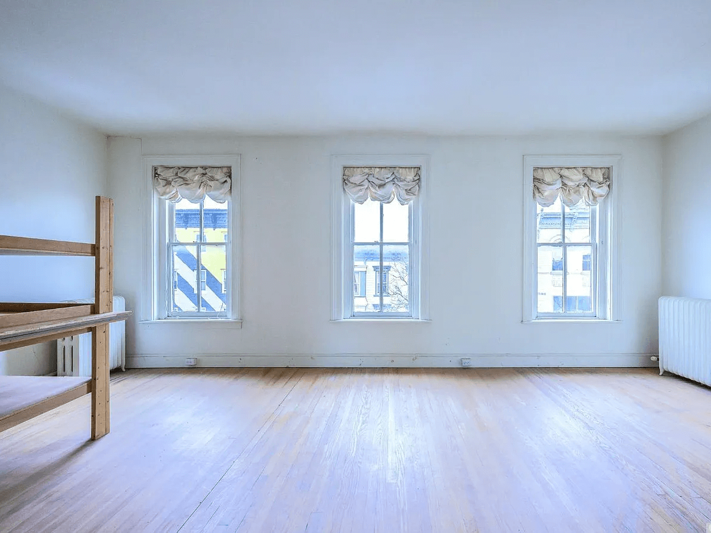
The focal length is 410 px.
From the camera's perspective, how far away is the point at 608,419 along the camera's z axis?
10.7 ft

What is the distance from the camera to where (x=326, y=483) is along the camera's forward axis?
2326mm

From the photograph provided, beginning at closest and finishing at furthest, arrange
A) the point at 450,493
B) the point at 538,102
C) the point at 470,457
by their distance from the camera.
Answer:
the point at 450,493 < the point at 470,457 < the point at 538,102

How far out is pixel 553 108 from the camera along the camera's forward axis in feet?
13.6

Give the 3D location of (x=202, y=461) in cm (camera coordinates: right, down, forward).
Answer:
(-95, 122, 261)

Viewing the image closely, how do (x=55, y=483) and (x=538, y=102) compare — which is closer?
(x=55, y=483)

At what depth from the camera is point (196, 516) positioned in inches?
80.0

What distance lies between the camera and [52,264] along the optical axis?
14.2 ft

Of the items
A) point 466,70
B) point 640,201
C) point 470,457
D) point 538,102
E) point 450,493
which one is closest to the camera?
point 450,493

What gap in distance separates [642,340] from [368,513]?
454 centimetres

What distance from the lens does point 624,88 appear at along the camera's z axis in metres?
3.63

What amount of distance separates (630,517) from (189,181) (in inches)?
203

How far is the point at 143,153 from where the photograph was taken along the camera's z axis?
5159 millimetres

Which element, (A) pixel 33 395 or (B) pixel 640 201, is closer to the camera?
(A) pixel 33 395

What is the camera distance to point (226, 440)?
2.93 meters

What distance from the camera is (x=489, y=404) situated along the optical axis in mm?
3654

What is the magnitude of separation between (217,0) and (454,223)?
3.42 m

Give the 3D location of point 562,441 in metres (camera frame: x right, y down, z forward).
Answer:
(1.45, 1.22, 2.85)

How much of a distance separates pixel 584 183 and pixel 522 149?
863 mm

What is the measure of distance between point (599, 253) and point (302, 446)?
432 cm

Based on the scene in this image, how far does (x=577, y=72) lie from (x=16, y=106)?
4932mm

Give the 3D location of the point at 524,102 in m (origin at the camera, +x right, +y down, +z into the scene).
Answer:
(1.65, -1.59, 3.98)

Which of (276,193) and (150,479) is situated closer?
(150,479)
